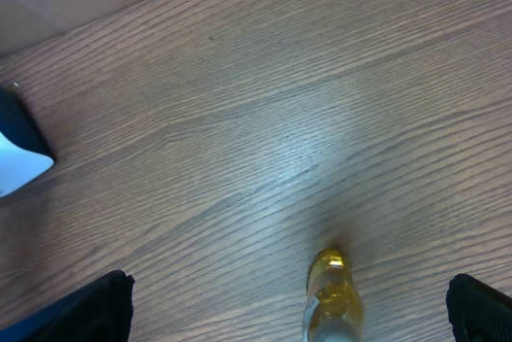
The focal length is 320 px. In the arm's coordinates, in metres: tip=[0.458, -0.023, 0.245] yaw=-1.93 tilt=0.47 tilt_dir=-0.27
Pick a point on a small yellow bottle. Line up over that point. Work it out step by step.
Small yellow bottle: at (332, 301)
Where the gripper would land: (309, 215)
Error right in the image ≈ 0.017 m
Error up in the image ≈ -0.046 m
Image right, in the arm's axes = (cos(yaw), sin(yaw)) = (cos(-1.93), sin(-1.93)) = (-0.352, -0.936)
Image up, in the arm's axes = (-sin(yaw), cos(yaw)) = (0.936, -0.352)
Move = error right × image right + error up × image up = 0.017 × (-0.352, -0.936) + (-0.046) × (0.936, -0.352) = (-0.049, 0.000) m
Target = tip + move = (0.458, -0.023) + (-0.049, 0.000) = (0.409, -0.023) m
Length of the move = √((-0.049)² + 0.000²) = 0.049 m
Lined up before moving (within 0.02 m)? 0.049 ≥ 0.02, so no
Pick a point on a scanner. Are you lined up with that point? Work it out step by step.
Scanner: at (10, 155)
Where the gripper would land: (309, 215)
Error right in the image ≈ -0.307 m
Error up in the image ≈ 0.060 m
Image right, in the arm's axes = (cos(yaw), sin(yaw)) = (cos(-1.93), sin(-1.93)) = (-0.352, -0.936)
Image up, in the arm's axes = (-sin(yaw), cos(yaw)) = (0.936, -0.352)
Move = error right × image right + error up × image up = -0.307 × (-0.352, -0.936) + 0.060 × (0.936, -0.352) = (0.164, 0.266) m
Target = tip + move = (0.458, -0.023) + (0.164, 0.266) = (0.622, 0.243) m
Length of the move = √(0.164² + 0.266²) = 0.312 m
Lined up (within 0.02 m)? 0.312 ≥ 0.02, so no
